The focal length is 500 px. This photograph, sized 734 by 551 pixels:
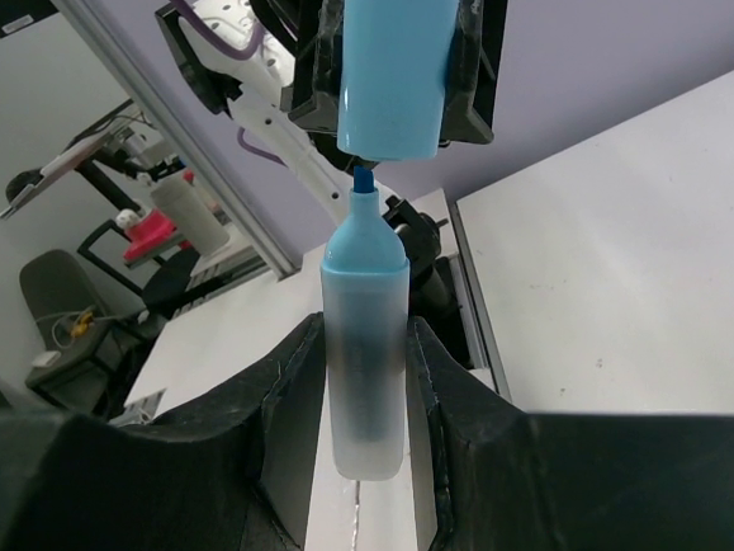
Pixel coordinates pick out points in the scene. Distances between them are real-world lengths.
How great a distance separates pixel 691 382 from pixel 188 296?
3.165ft

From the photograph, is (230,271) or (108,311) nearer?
(230,271)

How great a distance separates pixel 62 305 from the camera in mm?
2588

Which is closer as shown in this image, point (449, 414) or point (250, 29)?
point (449, 414)

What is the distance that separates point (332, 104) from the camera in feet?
0.399

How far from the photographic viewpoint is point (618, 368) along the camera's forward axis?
1.363ft

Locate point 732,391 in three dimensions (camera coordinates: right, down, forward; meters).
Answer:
(0.267, 0.085, 0.352)

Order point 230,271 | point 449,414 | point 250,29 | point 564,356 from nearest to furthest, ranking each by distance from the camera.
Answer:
point 449,414 < point 250,29 < point 564,356 < point 230,271

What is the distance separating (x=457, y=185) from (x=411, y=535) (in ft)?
1.812

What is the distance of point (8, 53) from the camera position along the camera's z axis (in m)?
2.016

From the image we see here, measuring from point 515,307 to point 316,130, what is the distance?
40.7 cm

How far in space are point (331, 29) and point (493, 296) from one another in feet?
1.593

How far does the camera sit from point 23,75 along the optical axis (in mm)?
2061

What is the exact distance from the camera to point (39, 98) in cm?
210.8

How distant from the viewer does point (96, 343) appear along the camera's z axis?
241.8 cm

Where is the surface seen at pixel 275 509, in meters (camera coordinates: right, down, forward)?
(-0.014, 0.037, 0.079)

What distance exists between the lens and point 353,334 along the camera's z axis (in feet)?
0.452

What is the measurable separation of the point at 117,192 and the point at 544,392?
4.288 ft

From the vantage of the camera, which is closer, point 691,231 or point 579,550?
point 579,550

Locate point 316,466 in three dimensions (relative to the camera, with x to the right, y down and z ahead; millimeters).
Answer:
(-52, 196, 518)

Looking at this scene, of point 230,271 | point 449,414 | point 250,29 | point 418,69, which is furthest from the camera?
point 230,271

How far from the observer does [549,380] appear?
443 millimetres

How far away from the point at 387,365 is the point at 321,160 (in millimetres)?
381
